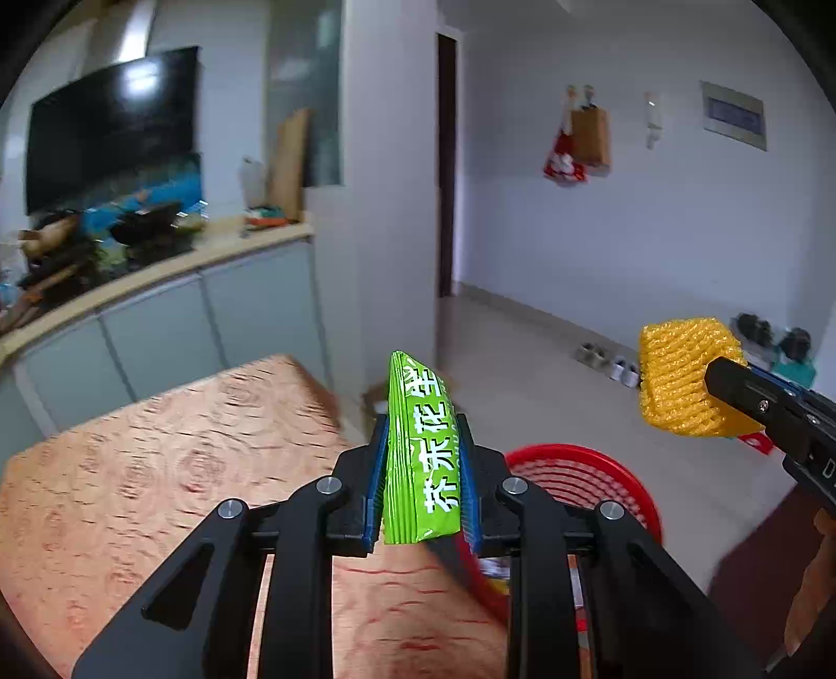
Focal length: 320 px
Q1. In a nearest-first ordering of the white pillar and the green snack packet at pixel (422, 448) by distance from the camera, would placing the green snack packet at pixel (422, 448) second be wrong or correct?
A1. wrong

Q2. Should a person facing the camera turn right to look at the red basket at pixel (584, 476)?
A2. no

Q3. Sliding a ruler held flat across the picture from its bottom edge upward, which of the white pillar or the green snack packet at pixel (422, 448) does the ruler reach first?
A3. the green snack packet

